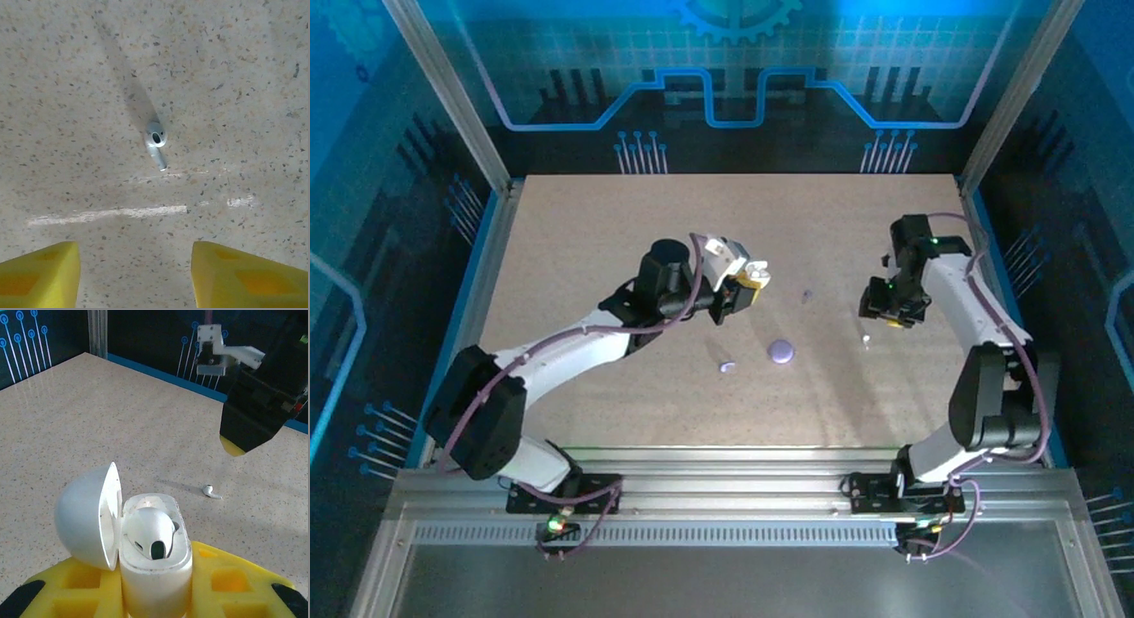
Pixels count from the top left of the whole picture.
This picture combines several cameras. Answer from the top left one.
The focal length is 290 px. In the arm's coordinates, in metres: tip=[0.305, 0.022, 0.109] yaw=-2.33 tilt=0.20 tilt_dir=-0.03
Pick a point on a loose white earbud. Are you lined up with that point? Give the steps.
Loose white earbud: at (154, 142)
Going straight down, the gripper lands at: (153, 157)
Offset right in the picture ≈ 0.001 m
Offset up in the picture ≈ 0.013 m
Picture right, in the arm's axes = (cos(yaw), sin(yaw)) = (cos(-2.33), sin(-2.33)) = (-0.688, -0.725)
Picture up, in the arm's axes = (-sin(yaw), cos(yaw)) = (0.725, -0.688)
Move = offset right · picture right + offset up · picture up = 0.001 · (-0.688, -0.725) + 0.013 · (0.725, -0.688) = (0.009, -0.010) m
New position = tip + move = (0.305, 0.022) + (0.009, -0.010) = (0.314, 0.012) m
Distance to move = √(0.009² + (-0.010)²) = 0.013 m
Lined up (within 0.02 m)? 0.013 < 0.02, so yes
